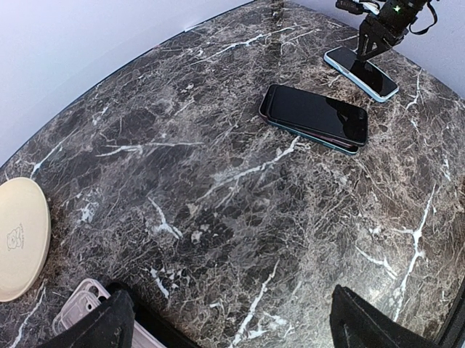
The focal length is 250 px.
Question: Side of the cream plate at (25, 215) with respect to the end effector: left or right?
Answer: Left, judging by the image.

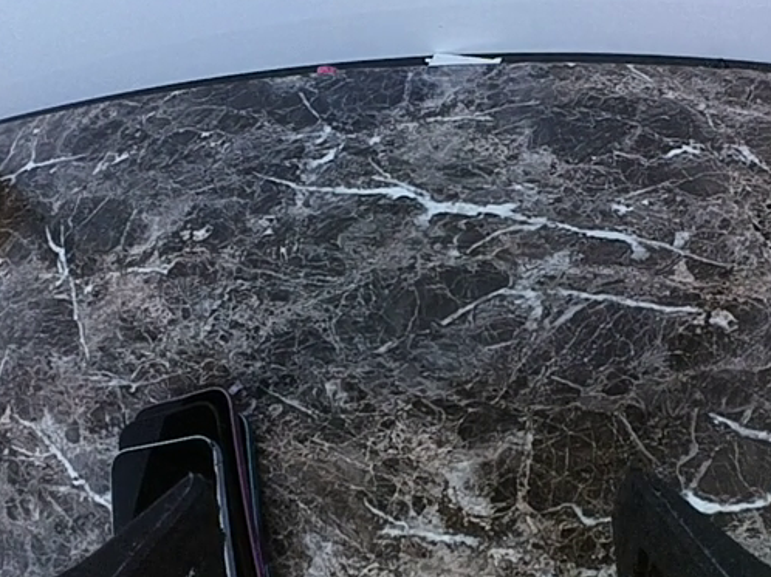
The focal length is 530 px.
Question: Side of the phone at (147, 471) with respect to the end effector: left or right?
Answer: Left, judging by the image.

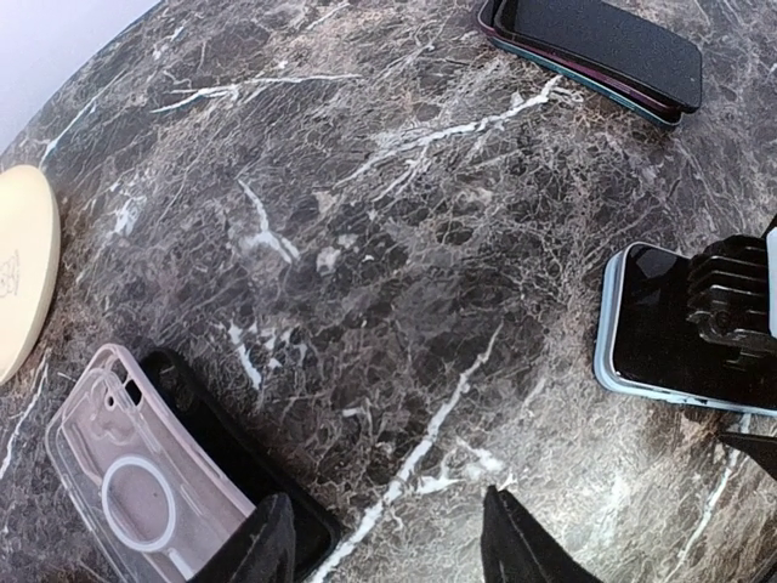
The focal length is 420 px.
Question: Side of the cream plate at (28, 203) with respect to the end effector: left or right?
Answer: Left, judging by the image.

